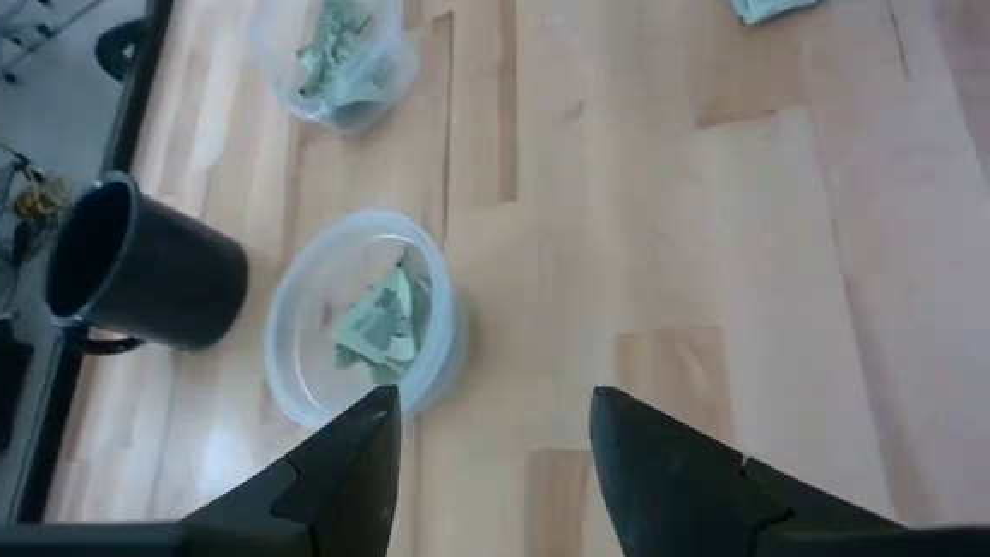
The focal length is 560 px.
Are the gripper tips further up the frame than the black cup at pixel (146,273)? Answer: No
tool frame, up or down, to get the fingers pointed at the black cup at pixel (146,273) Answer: Down
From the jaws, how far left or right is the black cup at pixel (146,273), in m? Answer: Left by 0.186 m
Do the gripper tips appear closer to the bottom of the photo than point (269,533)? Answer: No
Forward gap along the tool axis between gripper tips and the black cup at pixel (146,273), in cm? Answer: 21.3 cm
